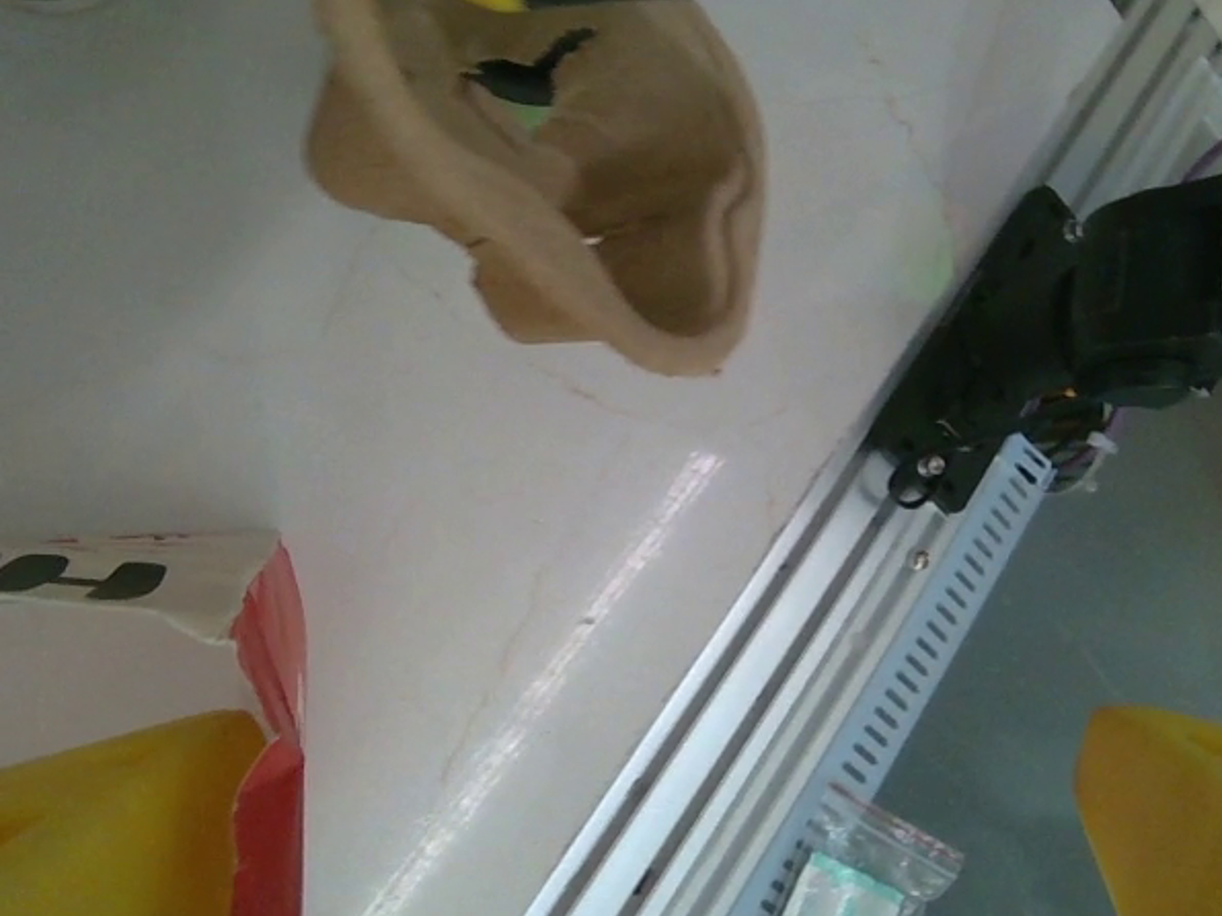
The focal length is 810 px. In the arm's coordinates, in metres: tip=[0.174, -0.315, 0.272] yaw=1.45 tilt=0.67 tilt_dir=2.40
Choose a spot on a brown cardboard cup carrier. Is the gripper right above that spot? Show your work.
Brown cardboard cup carrier: pixel (608, 224)
Spot straight below the gripper: (411, 586)
Offset right in the picture ≈ 0.028 m
Offset up in the picture ≈ 0.099 m
Picture right, in the arm's axes = (cos(yaw), sin(yaw)) = (cos(1.45), sin(1.45)) = (0.121, 0.993)
Picture up, in the arm's axes = (-sin(yaw), cos(yaw)) = (-0.993, 0.121)
Move = offset right × picture right + offset up × picture up = 0.028 × (0.121, 0.993) + 0.099 × (-0.993, 0.121) = (-0.095, 0.040) m
Goal = tip + move = (0.174, -0.315) + (-0.095, 0.040) = (0.079, -0.275) m
Distance to move = √((-0.095)² + 0.040²) = 0.103 m
Lined up (within 0.02 m)? 0.103 ≥ 0.02, so no
